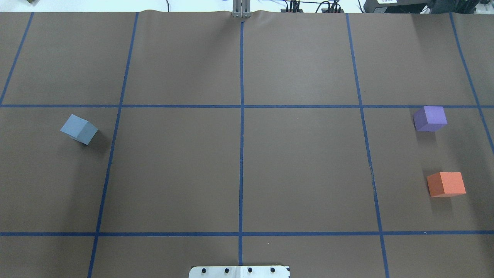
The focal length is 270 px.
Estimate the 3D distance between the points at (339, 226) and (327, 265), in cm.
11.3
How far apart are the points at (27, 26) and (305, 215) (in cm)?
119.9
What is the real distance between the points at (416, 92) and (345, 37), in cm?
31.6
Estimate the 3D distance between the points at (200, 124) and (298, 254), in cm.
48.8
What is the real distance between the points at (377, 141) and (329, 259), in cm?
39.5
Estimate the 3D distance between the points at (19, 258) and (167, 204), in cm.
40.6
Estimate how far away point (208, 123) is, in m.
0.881
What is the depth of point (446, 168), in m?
0.830
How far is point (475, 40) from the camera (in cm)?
101.7
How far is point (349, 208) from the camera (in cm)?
78.9
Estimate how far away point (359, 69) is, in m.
0.957
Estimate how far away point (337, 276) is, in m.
0.724
